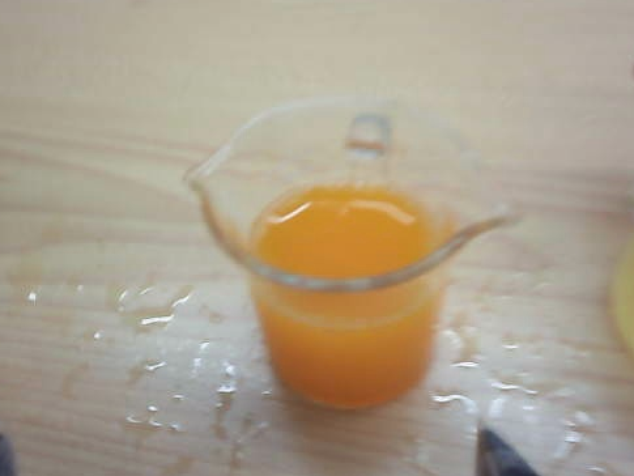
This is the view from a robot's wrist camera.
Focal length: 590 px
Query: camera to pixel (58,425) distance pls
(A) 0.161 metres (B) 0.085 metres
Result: A
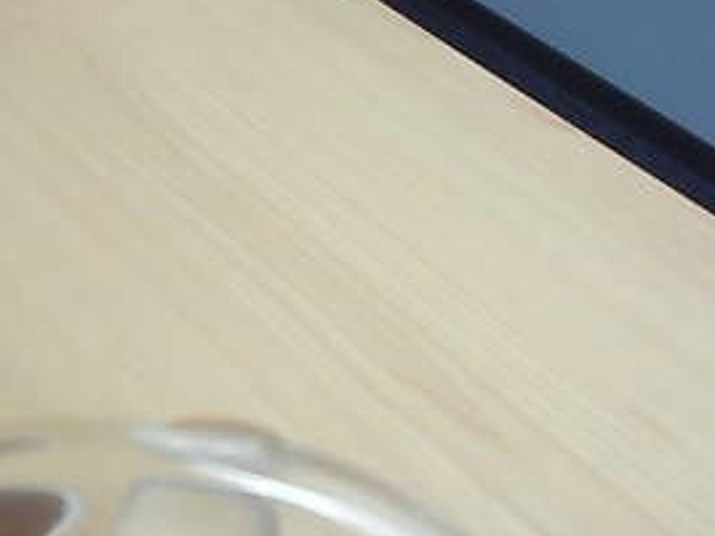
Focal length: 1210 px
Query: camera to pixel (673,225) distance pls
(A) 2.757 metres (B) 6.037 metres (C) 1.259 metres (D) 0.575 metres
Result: D
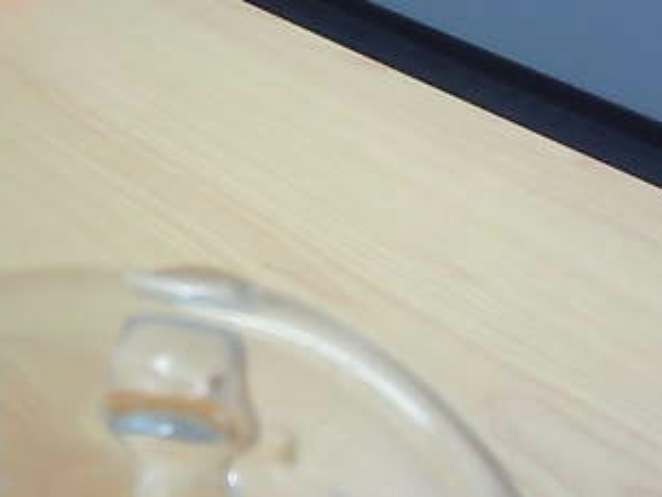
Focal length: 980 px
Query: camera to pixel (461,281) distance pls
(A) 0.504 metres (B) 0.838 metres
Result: A
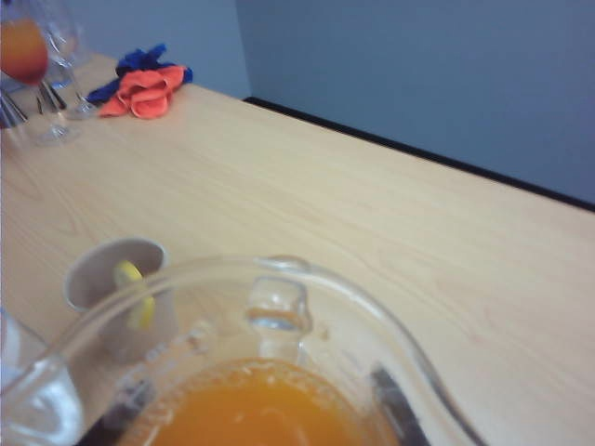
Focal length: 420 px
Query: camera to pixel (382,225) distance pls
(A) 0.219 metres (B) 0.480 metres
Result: B
